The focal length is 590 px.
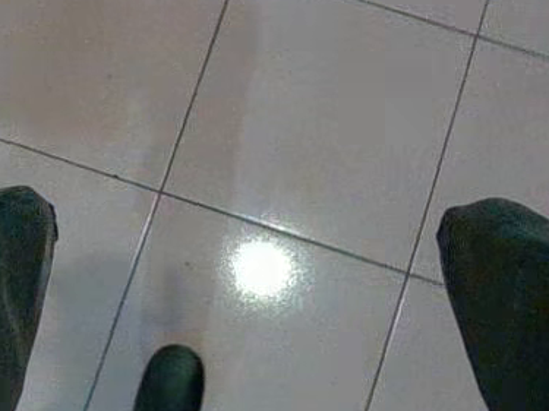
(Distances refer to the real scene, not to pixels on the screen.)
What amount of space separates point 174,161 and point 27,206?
595 millimetres

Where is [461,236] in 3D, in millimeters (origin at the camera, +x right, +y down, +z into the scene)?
(29, 5, 99)

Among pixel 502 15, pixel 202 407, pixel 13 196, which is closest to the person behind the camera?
pixel 13 196

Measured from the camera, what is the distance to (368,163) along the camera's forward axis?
70.0 cm

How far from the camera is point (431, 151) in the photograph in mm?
712

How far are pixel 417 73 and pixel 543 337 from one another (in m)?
0.685

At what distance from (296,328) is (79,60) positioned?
15.59 inches

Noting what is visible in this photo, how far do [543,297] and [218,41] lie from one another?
665 millimetres

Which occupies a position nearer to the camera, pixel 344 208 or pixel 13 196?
pixel 13 196

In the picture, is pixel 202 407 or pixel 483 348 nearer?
pixel 483 348

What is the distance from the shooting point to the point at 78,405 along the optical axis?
2.032ft

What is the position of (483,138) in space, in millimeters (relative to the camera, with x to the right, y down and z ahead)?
(239, -78, 723)

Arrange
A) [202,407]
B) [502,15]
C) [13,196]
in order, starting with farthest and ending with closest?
[502,15] → [202,407] → [13,196]

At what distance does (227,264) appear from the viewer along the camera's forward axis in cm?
66.4

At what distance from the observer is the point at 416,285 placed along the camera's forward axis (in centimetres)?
68.3

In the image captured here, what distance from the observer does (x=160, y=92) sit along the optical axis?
26.93 inches

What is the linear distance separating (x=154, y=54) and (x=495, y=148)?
1.344 ft

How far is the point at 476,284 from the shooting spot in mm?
95

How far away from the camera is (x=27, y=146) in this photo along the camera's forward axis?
2.152 feet

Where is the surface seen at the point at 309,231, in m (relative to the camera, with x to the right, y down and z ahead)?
(0.038, 0.029, 0.679)

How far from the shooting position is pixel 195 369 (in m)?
0.639

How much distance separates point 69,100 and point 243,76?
8.08 inches
